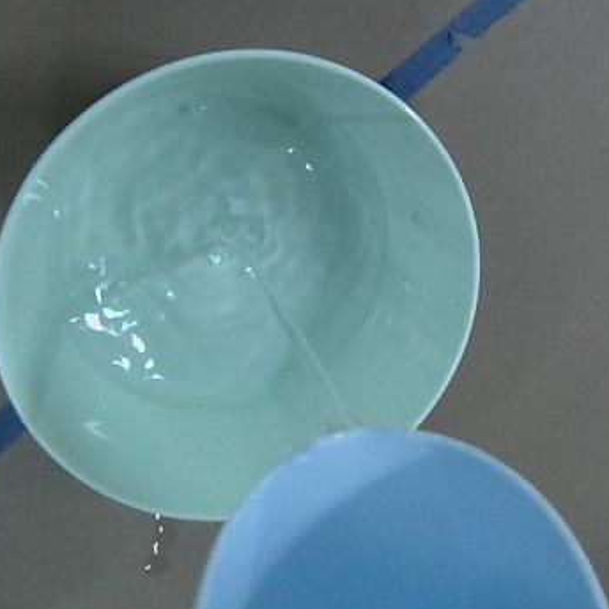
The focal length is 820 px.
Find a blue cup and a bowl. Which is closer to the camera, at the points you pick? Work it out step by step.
Blue cup: pixel (393, 544), depth: about 14.4 cm
Bowl: pixel (236, 266), depth: about 23.7 cm
Depths: 14.4 < 23.7
Closer to the camera: blue cup
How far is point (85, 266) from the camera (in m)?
0.224
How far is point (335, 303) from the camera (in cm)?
24.6
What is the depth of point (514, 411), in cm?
28.6
